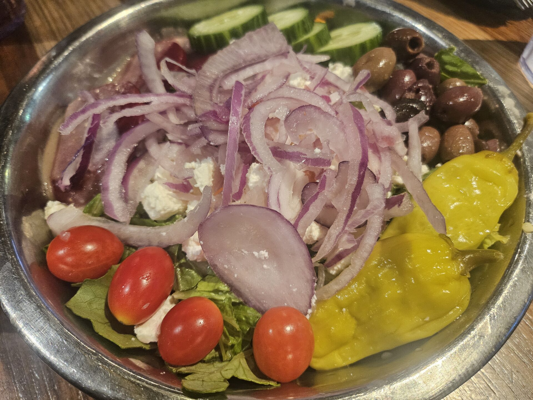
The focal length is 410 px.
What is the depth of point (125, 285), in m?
0.13
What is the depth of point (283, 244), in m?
0.13
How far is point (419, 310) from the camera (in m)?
0.13
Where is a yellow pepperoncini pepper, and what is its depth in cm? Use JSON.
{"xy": [395, 299], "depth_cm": 13.0}
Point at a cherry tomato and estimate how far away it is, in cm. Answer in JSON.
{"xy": [140, 285], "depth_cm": 13.0}
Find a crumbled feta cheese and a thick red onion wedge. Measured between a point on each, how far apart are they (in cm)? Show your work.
Crumbled feta cheese: at (161, 202), depth ≈ 15.4 cm
Thick red onion wedge: at (136, 231), depth ≈ 14.9 cm
Difference in the image plane ≈ 1.3 cm
Depth difference = 15.4 - 14.9 = 0.5 cm
Straight-line distance = sqrt(difference in the image plane^2 + depth difference^2) = sqrt(1.3^2 + 0.5^2) = 1.4 cm
